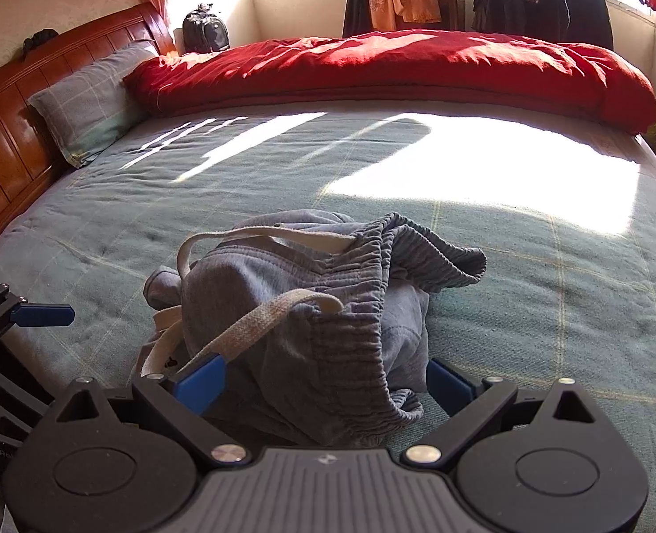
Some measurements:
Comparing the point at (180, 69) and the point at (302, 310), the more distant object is the point at (180, 69).
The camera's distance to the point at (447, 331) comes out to 11.0 inches.
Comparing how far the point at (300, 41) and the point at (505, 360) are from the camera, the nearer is the point at (505, 360).
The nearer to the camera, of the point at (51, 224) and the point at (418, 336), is the point at (418, 336).
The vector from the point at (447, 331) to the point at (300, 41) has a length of 47.8 inches.
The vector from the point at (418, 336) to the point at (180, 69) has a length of 54.7 inches.
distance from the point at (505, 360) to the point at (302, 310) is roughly 7.7 inches
